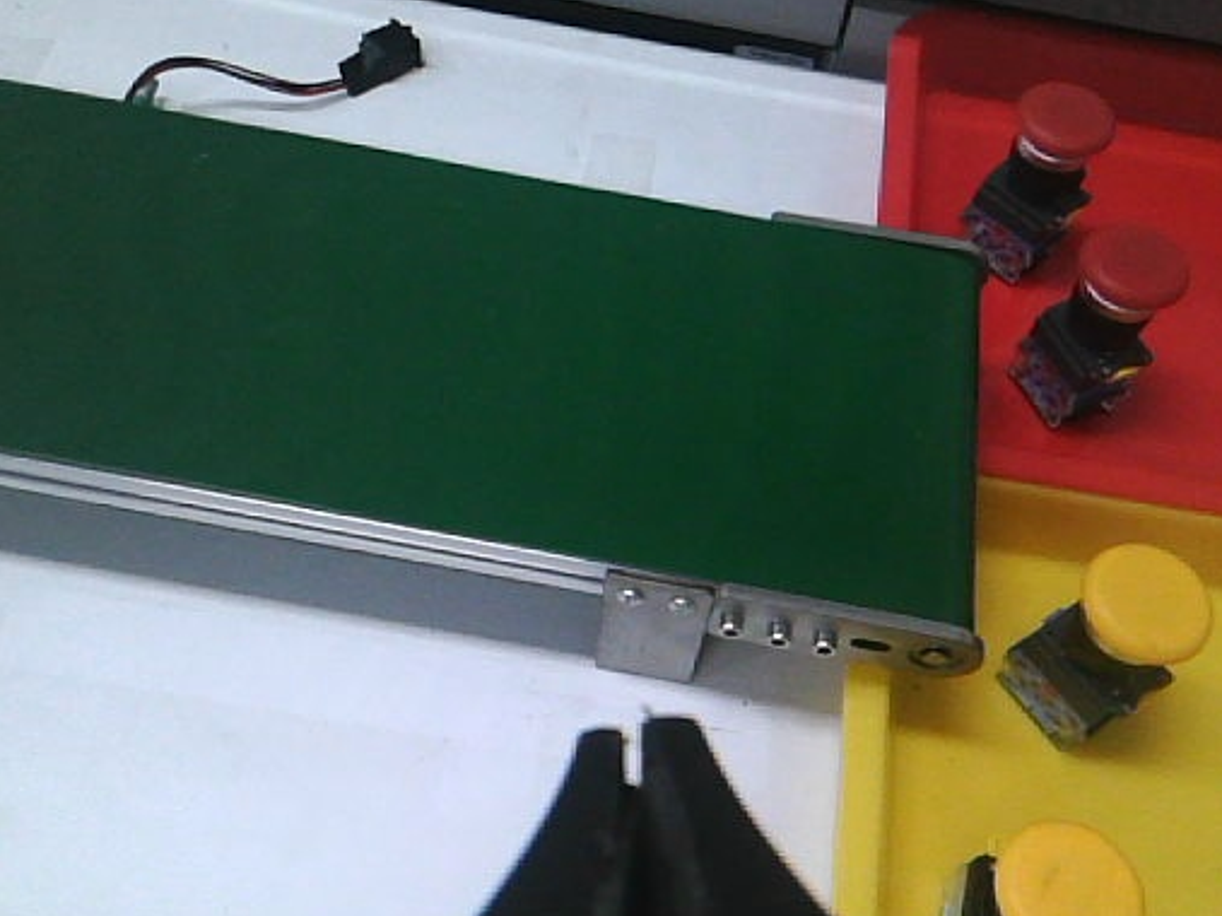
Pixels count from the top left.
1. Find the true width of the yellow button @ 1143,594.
0.035 meters
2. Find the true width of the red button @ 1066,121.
0.035 meters
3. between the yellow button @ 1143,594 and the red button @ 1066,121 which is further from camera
the red button
